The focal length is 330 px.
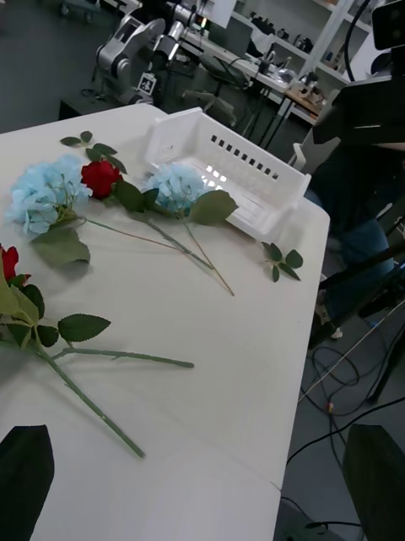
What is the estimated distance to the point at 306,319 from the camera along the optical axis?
0.643m

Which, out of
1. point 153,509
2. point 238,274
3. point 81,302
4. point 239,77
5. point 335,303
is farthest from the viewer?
point 239,77

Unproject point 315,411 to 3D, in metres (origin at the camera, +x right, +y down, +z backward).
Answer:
(0.521, 0.636, -1.488)

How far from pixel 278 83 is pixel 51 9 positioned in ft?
11.746

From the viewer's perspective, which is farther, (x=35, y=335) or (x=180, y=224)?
(x=180, y=224)

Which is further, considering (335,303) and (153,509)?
(335,303)

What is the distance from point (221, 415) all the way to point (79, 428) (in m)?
0.176

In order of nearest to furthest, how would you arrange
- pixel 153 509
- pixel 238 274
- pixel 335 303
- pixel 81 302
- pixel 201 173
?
pixel 153 509, pixel 81 302, pixel 238 274, pixel 201 173, pixel 335 303

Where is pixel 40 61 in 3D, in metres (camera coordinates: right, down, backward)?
(-1.473, -1.922, -3.001)

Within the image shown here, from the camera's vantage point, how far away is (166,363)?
451 mm

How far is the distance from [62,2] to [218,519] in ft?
18.391

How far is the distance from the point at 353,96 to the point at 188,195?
0.378m

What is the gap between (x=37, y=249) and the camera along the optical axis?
476 mm

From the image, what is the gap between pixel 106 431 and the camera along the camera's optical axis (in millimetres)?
362

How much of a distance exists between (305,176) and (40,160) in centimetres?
63.3

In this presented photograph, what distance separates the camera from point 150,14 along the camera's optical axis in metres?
1.922

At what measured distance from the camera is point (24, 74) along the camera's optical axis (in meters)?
2.700

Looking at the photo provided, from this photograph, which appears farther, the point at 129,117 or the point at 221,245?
the point at 129,117

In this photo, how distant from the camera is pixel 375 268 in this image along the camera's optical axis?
148.9 cm

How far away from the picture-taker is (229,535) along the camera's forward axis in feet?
1.115

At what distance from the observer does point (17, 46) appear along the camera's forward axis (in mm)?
3007

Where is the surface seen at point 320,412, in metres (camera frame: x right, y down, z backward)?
(0.543, 0.643, -1.494)

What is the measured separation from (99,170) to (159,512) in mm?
517
